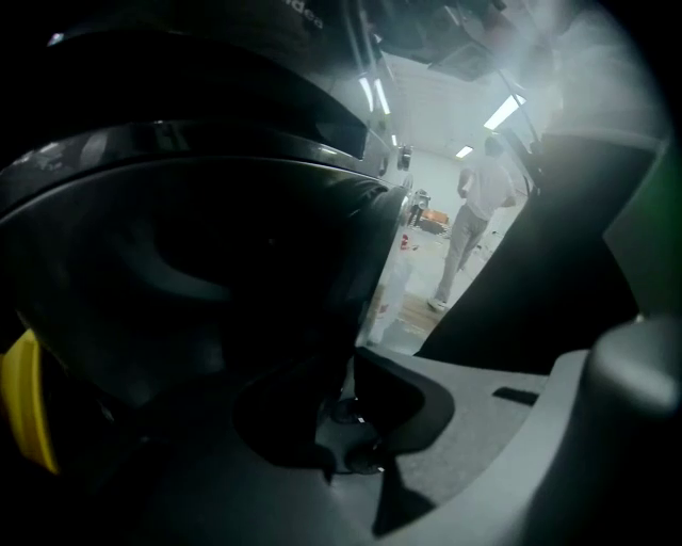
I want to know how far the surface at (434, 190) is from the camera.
Maybe 481.0 centimetres.

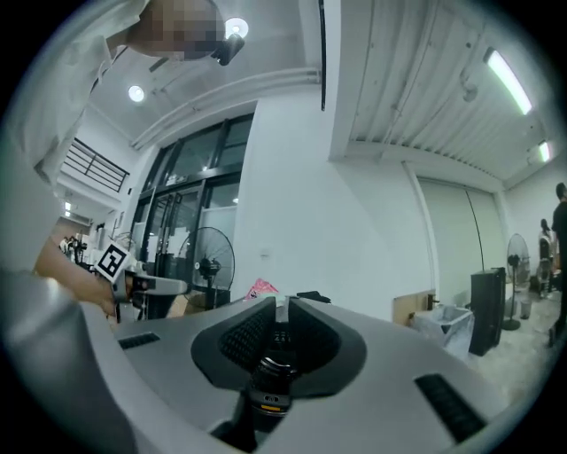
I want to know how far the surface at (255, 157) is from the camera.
Maybe 186.0 centimetres.

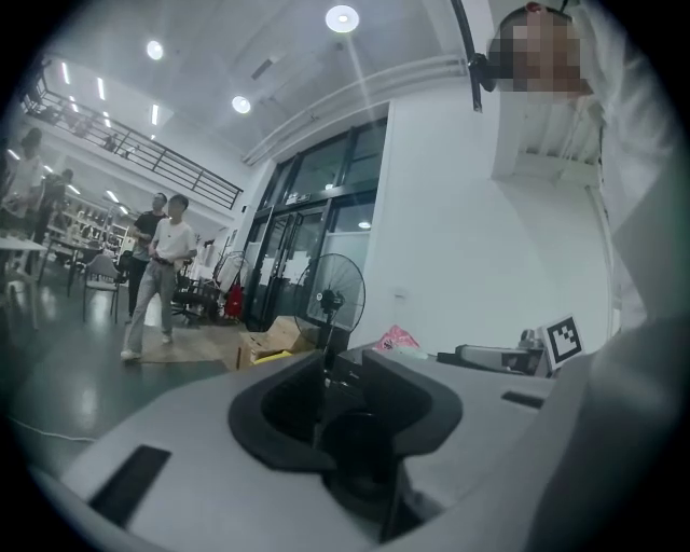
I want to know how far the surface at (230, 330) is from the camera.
Maybe 261.7 centimetres.

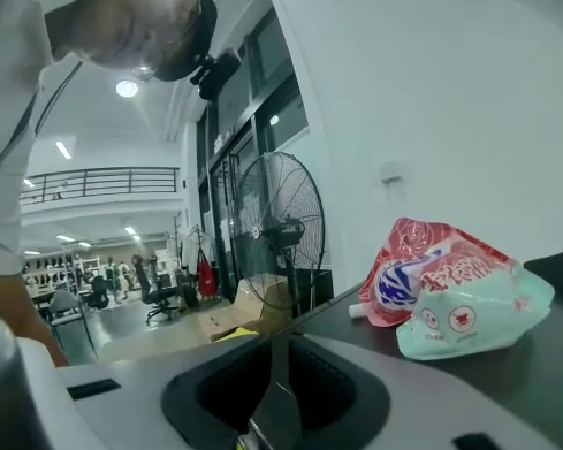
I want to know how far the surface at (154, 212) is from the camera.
Maybe 464.3 centimetres.

